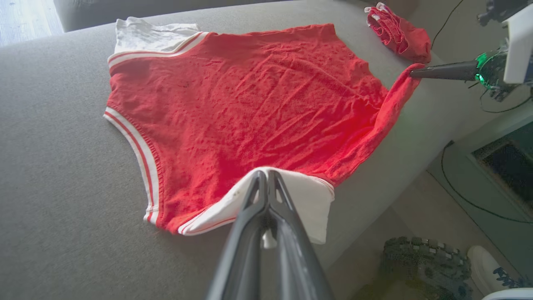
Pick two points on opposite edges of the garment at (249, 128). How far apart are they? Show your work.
Actual size ≈ 34.4 cm
Edge pixels: (109, 120), (383, 137)
Size in pixels = √((383 − 109)² + (137 − 120)²) = 275 px
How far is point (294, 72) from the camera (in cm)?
34.7
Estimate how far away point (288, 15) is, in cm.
46.1
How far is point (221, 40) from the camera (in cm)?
32.4
